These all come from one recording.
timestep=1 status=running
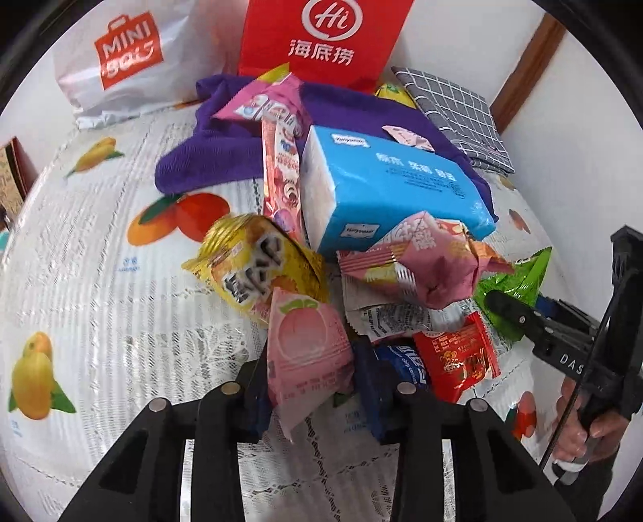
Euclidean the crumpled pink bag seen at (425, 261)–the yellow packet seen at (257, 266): 79 mm
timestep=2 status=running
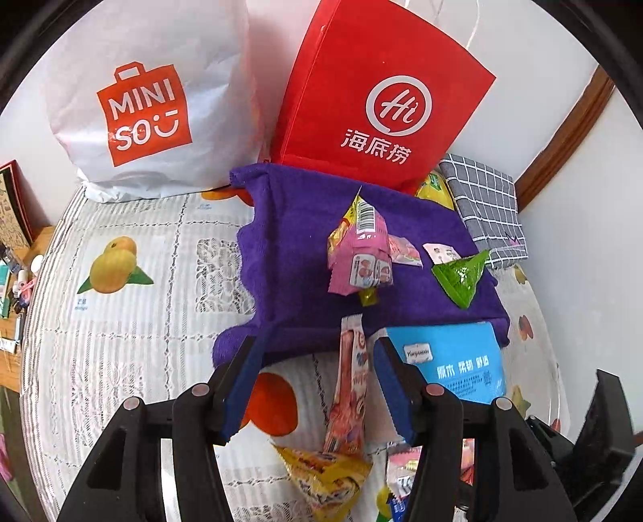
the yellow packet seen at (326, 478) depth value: 107 mm
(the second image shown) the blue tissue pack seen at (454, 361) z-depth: 174 mm
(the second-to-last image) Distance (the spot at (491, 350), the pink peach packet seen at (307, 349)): 147 mm
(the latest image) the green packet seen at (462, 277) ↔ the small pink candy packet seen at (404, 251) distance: 88 mm
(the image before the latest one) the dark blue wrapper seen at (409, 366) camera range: 124 mm
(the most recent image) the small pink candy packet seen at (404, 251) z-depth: 280 mm
